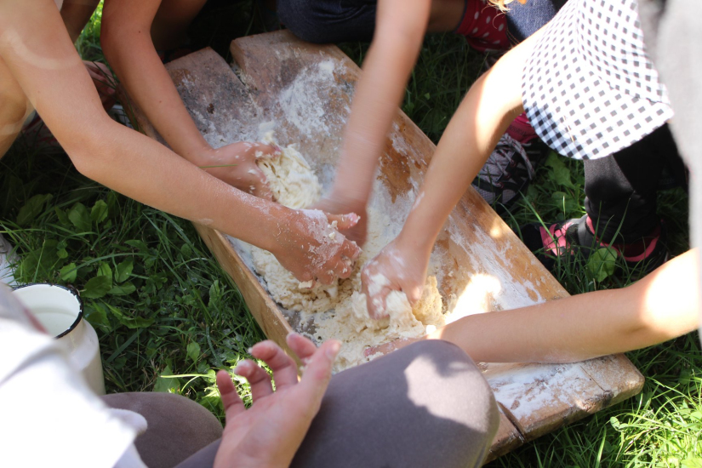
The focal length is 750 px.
how far is the surface at (304, 242) from the surface at (165, 339) in real life
[A] 0.097 m
[B] 0.268 m
[C] 0.136 m
[D] 0.191 m
Answer: [B]
Between the dark shoe at (588, 243) and the wooden dough trough at (465, 239), how far is it?
[A] 0.093 m
[B] 0.339 m
[C] 0.143 m
[D] 0.220 m
Answer: [D]
What is the distance between the camera and the dark shoe at (588, 243)?
[A] 0.423 m
[B] 0.676 m
[C] 0.265 m
[D] 1.081 m
Answer: [D]
The wooden dough trough is how far from the camera?
[A] 0.449 m
[B] 0.977 m
[C] 1.442 m
[D] 0.662 m
Answer: [B]
Depth check: which is nearer the camera, the surface at (165, 339) or the surface at (687, 2)?
[A] the surface at (687, 2)
[B] the surface at (165, 339)
Answer: [A]
